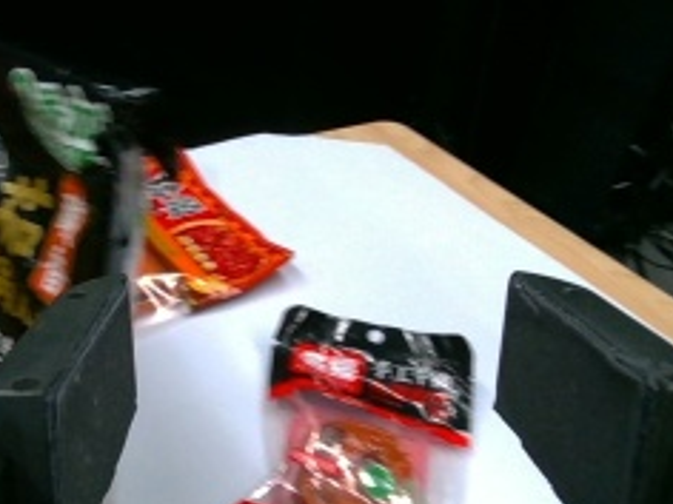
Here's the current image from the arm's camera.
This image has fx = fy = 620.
Input: Tell me the depth offset from the point at (44,323) to the point at (181,300).
A) 688 mm B) 325 mm
Output: B
Input: What's the camera depth reading for the point at (429,471)?
A) 580 mm B) 323 mm
Output: B
Input: How far off is the point at (181,431) from whoever took this picture?
A) 472 mm B) 325 mm
Output: B
Input: which is deeper the point at (223,445) or the point at (363,314)
A) the point at (363,314) B) the point at (223,445)
Output: A
Input: Is the point at (64,212) at less than 100 mm from the camera?
A) No B) Yes
Output: A
Input: How far are the point at (429,471) and the point at (181,300) from each other?
A) 674 mm B) 100 mm C) 357 mm D) 189 mm
Output: D
Input: distance from the point at (363,314) to the point at (181,431)?
A) 50 mm B) 153 mm C) 87 mm
Output: B
